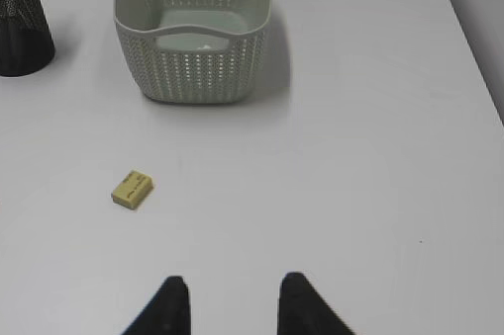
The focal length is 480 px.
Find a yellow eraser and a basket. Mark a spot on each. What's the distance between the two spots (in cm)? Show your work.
Yellow eraser: pixel (133, 190), depth ≈ 41.3 cm
Basket: pixel (192, 45), depth ≈ 46.8 cm
Offset across the image ≈ 14.8 cm
Depth offset = 46.8 - 41.3 = 5.5 cm
Total distance = √(offset across the image² + depth offset²) = √(14.8² + 5.5²) = 15.8 cm
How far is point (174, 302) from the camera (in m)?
0.101
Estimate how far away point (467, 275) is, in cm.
38.4
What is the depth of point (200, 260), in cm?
38.4
